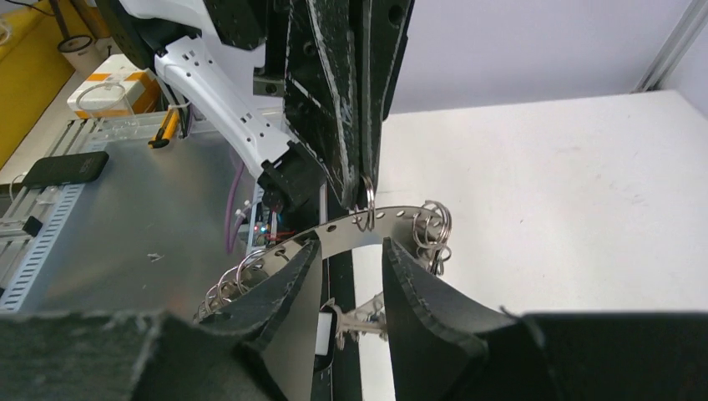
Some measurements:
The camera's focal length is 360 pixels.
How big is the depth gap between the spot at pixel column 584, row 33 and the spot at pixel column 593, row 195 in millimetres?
Depth difference is 105 millimetres.

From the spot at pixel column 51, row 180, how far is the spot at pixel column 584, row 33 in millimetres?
It's about 1074 millimetres.

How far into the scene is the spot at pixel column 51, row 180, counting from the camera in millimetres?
About 689 millimetres.

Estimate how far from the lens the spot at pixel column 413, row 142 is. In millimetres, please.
Somewhere near 702 millimetres.

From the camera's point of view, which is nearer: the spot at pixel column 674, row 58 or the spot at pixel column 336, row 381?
It's the spot at pixel column 336, row 381.

